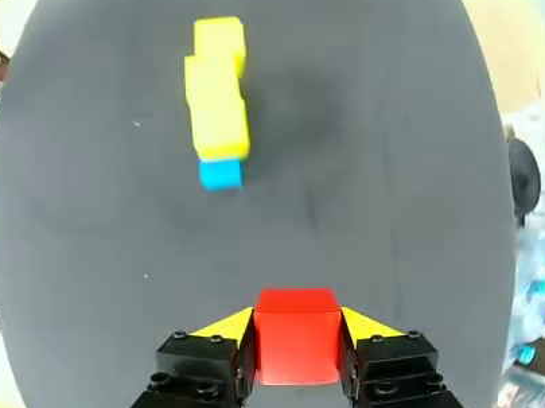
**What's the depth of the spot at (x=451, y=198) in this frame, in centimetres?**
27.4 centimetres

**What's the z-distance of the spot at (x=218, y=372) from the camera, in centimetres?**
6.2 centimetres

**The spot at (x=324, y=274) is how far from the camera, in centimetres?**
24.9 centimetres

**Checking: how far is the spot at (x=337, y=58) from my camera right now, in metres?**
0.267 metres

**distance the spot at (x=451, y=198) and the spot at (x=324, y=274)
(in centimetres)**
17.0 centimetres

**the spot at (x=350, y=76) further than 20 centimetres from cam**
yes

